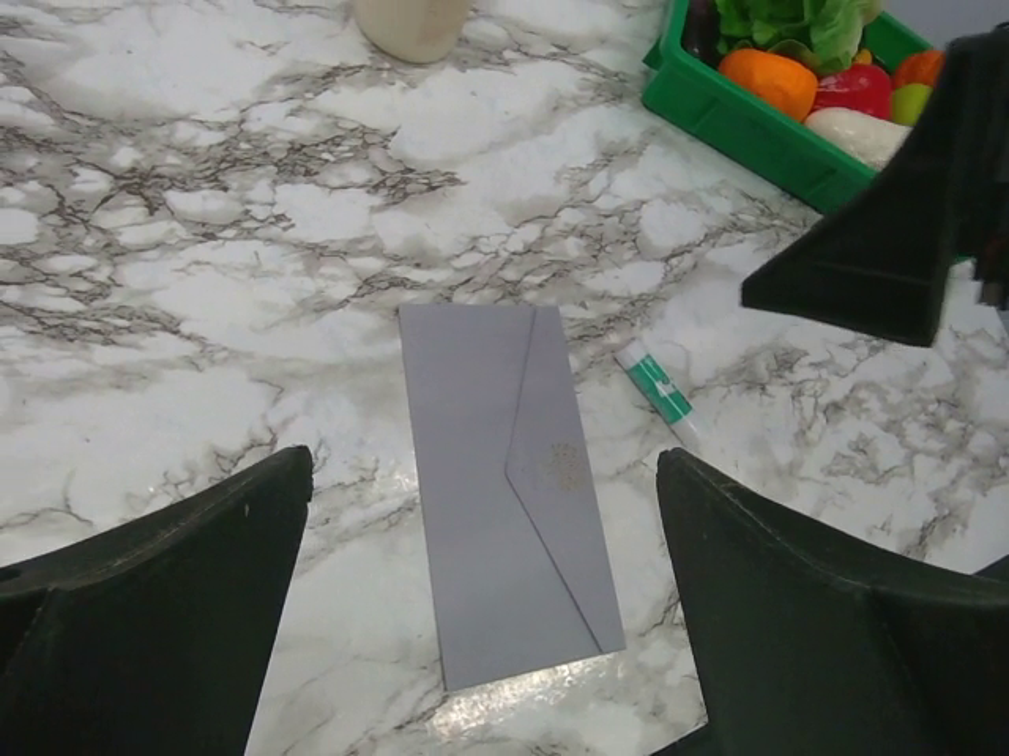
Query: Q: distance between the green-and-white glue stick at (636, 361) and the envelope at (524, 591)?
A) 14.9 inches B) 68.8 inches C) 7.0 inches D) 32.1 inches
Result: C)
Query: Which is closer to where the photo was taken from, the envelope or the green-and-white glue stick?
A) the envelope B) the green-and-white glue stick
Result: A)
Query: Okay, and how long is the envelope?
A) 6.0 inches B) 8.6 inches C) 12.4 inches D) 4.1 inches
Result: B)
